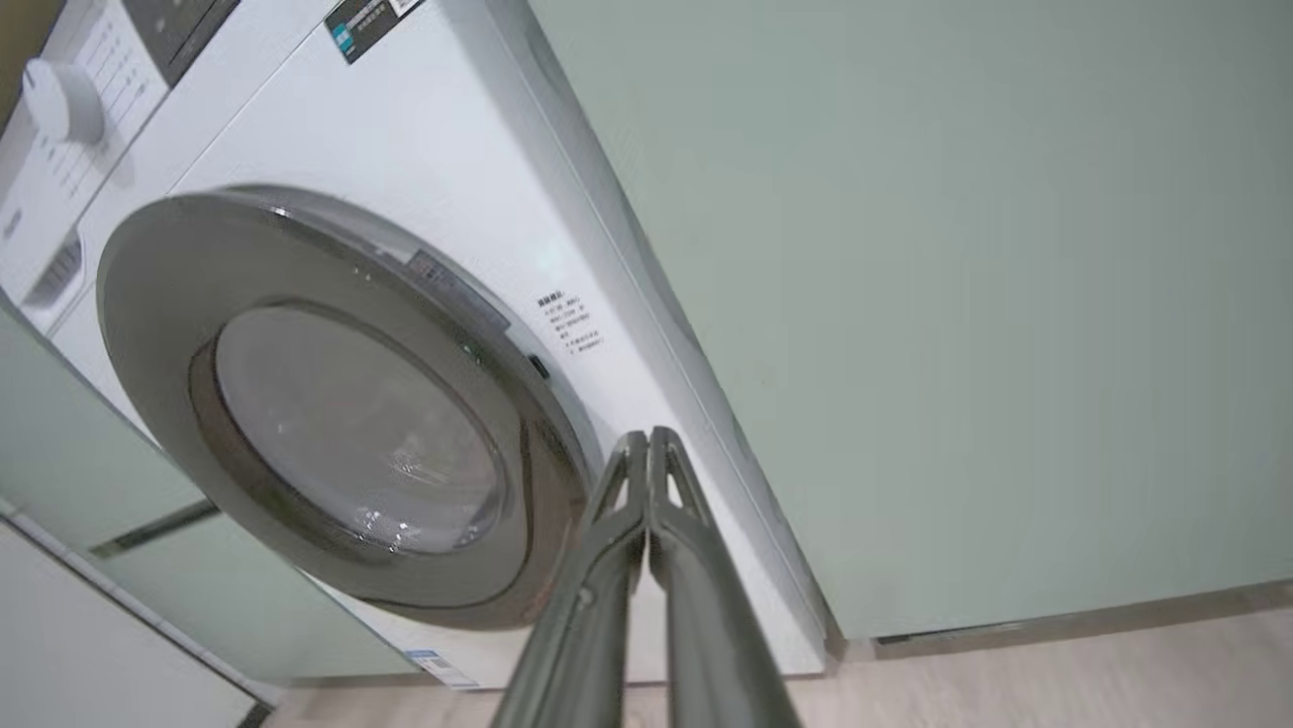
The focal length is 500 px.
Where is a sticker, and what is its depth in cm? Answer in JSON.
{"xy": [568, 314], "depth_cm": 33.4}
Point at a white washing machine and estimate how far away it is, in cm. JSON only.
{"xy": [329, 264], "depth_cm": 31.2}
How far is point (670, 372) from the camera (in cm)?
35.5
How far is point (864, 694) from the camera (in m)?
0.538
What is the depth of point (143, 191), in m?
0.349
